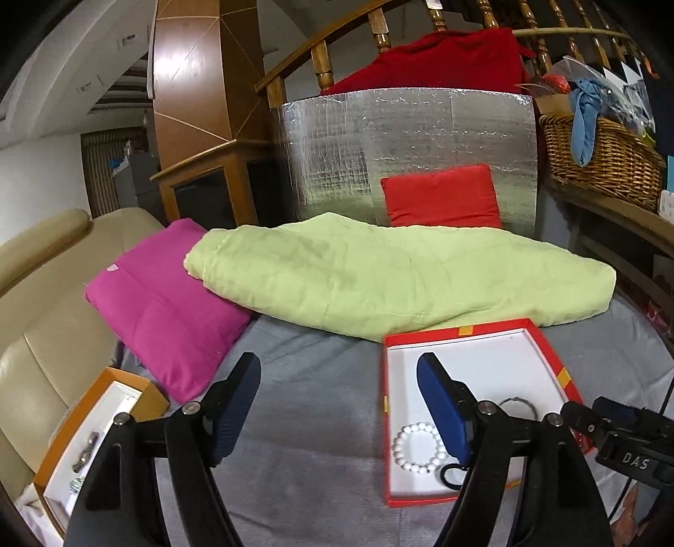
The real-world distance between the spot at pixel column 189, row 99 and the spot at pixel column 312, row 272 is approximately 85 cm.
Along the depth axis, the spot at pixel column 240, row 201 lies beyond the spot at pixel column 312, row 272 by 37 cm.
The vector from the spot at pixel column 376, row 105 to the spot at pixel column 240, row 201 has a length of 59 cm.
